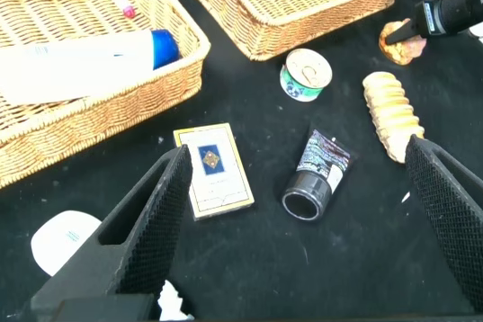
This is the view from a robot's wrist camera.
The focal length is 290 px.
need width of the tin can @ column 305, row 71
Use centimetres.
about 5.9 centimetres
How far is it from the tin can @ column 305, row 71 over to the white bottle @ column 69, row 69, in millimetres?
about 257 millimetres
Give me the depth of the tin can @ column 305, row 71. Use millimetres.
about 376 millimetres
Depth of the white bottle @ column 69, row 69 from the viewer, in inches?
about 10.7 inches
